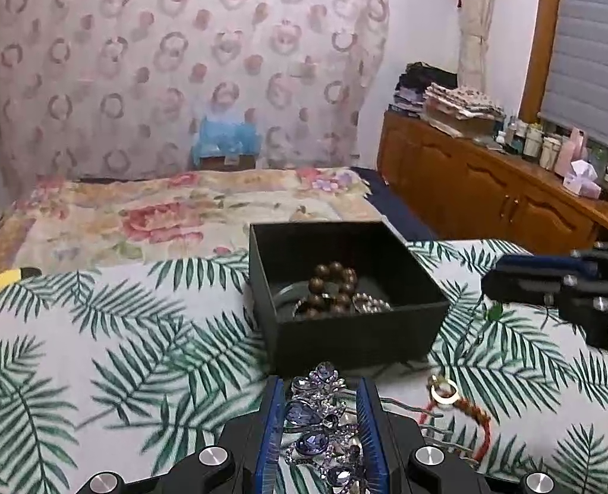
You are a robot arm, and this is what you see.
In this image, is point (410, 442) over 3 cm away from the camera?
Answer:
Yes
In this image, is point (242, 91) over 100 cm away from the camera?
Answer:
Yes
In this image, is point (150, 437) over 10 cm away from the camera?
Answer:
Yes
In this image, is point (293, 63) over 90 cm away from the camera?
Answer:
Yes
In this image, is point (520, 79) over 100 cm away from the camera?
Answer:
Yes
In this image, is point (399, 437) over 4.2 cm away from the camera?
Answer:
Yes
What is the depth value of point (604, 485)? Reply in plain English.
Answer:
Close to 15.7 cm.
